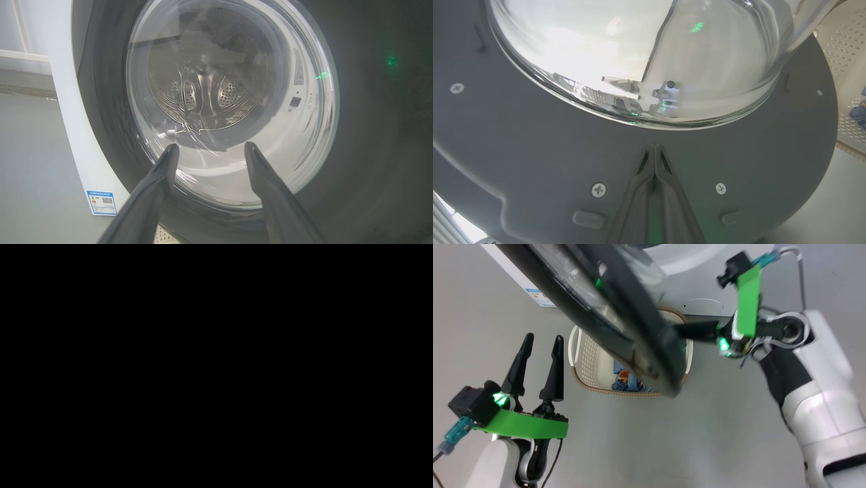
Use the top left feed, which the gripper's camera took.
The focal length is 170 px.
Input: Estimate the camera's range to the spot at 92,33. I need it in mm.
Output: ~233mm
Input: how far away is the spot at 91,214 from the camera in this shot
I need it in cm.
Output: ~50.0cm
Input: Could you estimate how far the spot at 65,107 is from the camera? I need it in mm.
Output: ~307mm
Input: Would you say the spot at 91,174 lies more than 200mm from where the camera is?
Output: yes
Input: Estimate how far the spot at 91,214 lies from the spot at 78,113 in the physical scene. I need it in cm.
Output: ~37.8cm
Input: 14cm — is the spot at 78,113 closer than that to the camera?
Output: no
